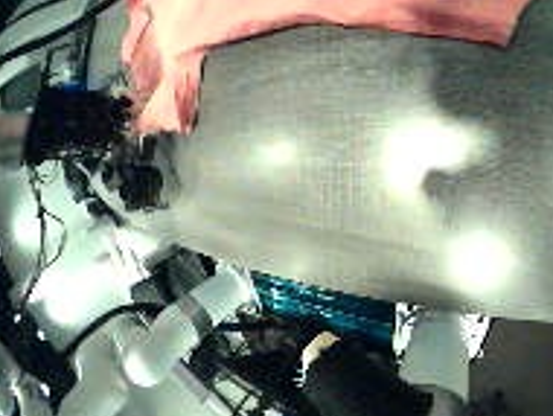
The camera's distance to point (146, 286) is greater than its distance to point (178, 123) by 118.5 cm.
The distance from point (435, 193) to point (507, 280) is 10.1 cm.
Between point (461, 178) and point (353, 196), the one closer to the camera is point (461, 178).
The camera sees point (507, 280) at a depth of 10.6 cm.
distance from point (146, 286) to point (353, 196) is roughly 173.7 cm
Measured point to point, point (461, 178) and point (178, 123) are 31.9 cm apart.
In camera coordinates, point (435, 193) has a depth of 13.7 cm.
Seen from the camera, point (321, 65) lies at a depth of 16.7 cm.
